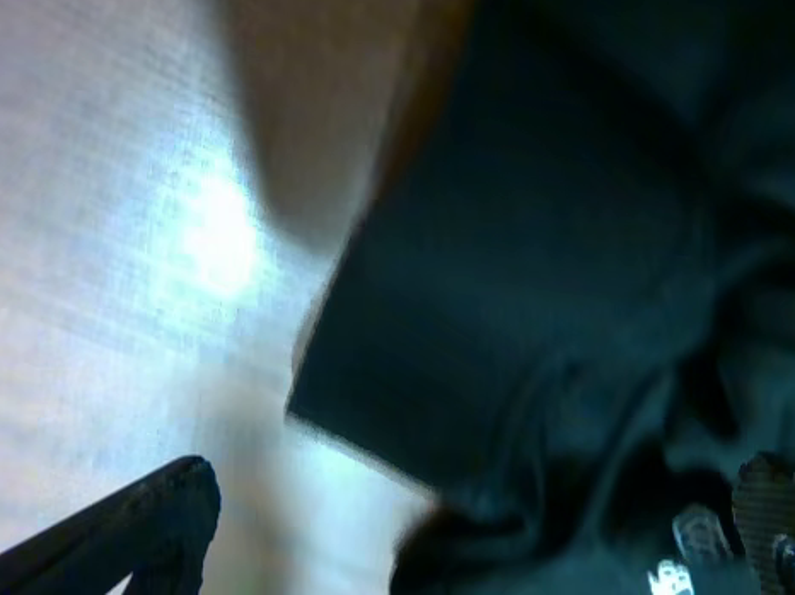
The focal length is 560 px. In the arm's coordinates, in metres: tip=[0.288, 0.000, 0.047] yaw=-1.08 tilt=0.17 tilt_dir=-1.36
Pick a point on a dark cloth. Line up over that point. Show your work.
Dark cloth: at (681, 270)
Going straight down, the gripper lands at: (440, 317)
Error right in the picture ≈ 0.059 m
Error up in the picture ≈ 0.014 m
Picture right, in the arm's axes = (cos(yaw), sin(yaw)) = (cos(-1.08), sin(-1.08)) = (0.471, -0.882)
Picture up, in the arm's axes = (-sin(yaw), cos(yaw)) = (0.882, 0.471)
Move = error right × picture right + error up × picture up = 0.059 × (0.471, -0.882) + 0.014 × (0.882, 0.471) = (0.040, -0.045) m
New position = tip + move = (0.288, 0.000) + (0.040, -0.045) = (0.328, -0.045) m
Distance to move = √(0.040² + (-0.045)²) = 0.060 m
Lined up already (within 0.02 m)? 0.060 ≥ 0.02, so no
